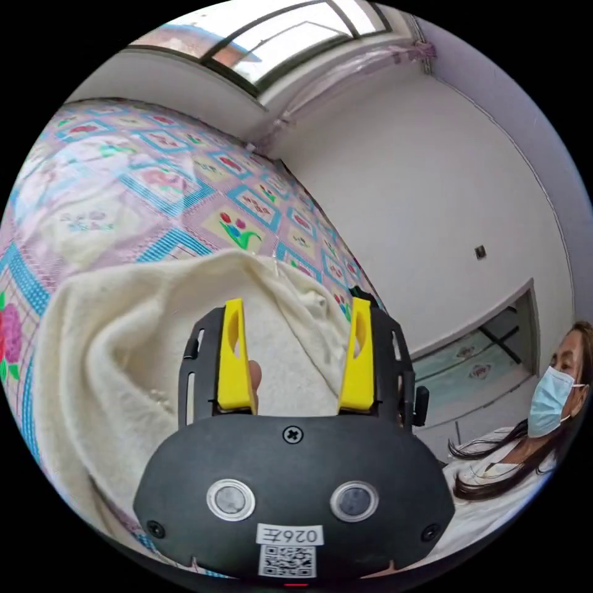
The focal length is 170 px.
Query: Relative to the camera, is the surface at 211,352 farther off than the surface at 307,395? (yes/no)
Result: no
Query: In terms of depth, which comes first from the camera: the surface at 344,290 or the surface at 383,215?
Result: the surface at 344,290
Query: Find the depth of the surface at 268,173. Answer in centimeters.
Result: 101.4 centimetres
